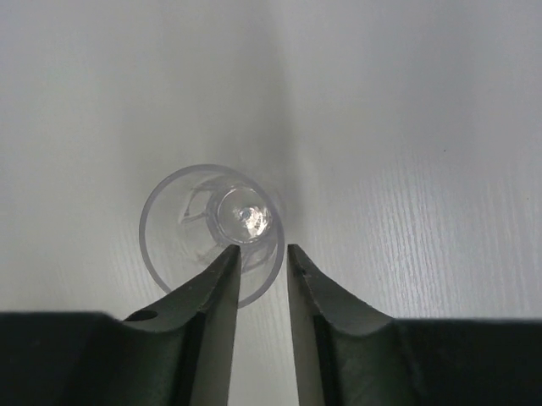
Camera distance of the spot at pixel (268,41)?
0.192 meters
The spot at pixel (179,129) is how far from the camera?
0.208 meters
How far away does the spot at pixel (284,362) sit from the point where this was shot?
0.218 meters
